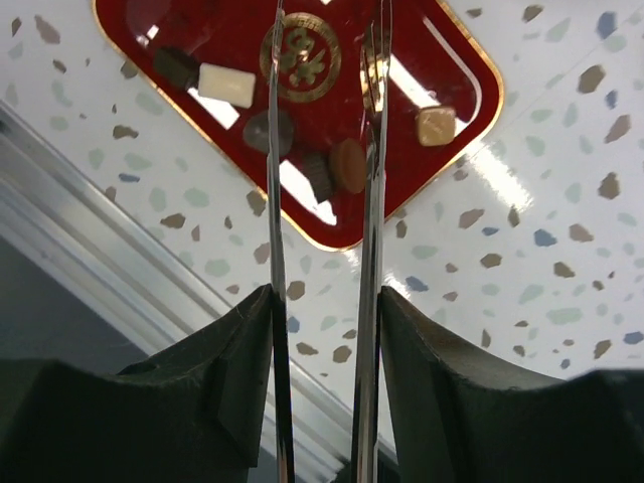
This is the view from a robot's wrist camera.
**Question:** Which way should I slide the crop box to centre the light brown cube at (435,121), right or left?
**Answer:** right

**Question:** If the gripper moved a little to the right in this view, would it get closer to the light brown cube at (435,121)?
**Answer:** yes

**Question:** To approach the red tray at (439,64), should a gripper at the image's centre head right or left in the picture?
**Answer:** right

